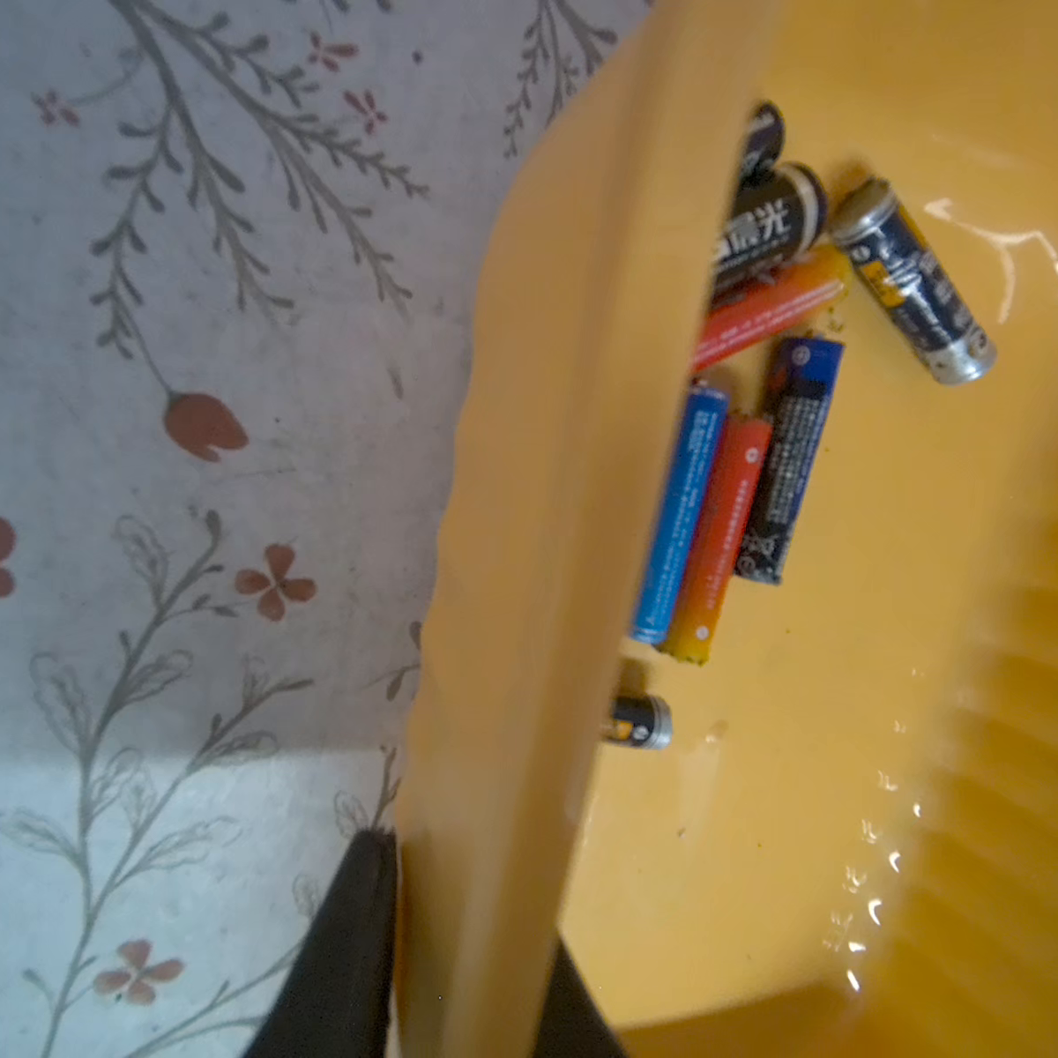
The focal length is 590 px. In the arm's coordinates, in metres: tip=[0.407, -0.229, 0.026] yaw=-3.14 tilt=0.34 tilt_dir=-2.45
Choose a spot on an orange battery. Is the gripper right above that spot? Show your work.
Orange battery: pixel (744, 446)
Spot straight below the gripper: (423, 773)
Error right in the image ≈ 0.059 m
Error up in the image ≈ 0.058 m
Image right, in the arm's axes = (cos(yaw), sin(yaw)) = (cos(-3.14), sin(-3.14)) = (-1.000, -0.002)
Image up, in the arm's axes = (-sin(yaw), cos(yaw)) = (0.002, -1.000)
Move = error right * image right + error up * image up = 0.059 * (-1.000, -0.002) + 0.058 * (0.002, -1.000) = (-0.059, -0.058) m
New position = tip + move = (0.407, -0.229) + (-0.059, -0.058) = (0.348, -0.287) m
Length of the move = sqrt((-0.059)^2 + (-0.058)^2) = 0.083 m
Lined up (within 0.02 m)? 0.083 >= 0.02, so no
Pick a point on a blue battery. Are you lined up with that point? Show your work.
Blue battery: pixel (709, 406)
Spot straight below the gripper: (423, 773)
Error right in the image ≈ 0.051 m
Error up in the image ≈ 0.065 m
Image right, in the arm's axes = (cos(yaw), sin(yaw)) = (cos(-3.14), sin(-3.14)) = (-1.000, -0.002)
Image up, in the arm's axes = (-sin(yaw), cos(yaw)) = (0.002, -1.000)
Move = error right * image right + error up * image up = 0.051 * (-1.000, -0.002) + 0.065 * (0.002, -1.000) = (-0.051, -0.065) m
New position = tip + move = (0.407, -0.229) + (-0.051, -0.065) = (0.356, -0.294) m
Length of the move = sqrt((-0.051)^2 + (-0.065)^2) = 0.083 m
Lined up (within 0.02 m)? 0.083 >= 0.02, so no
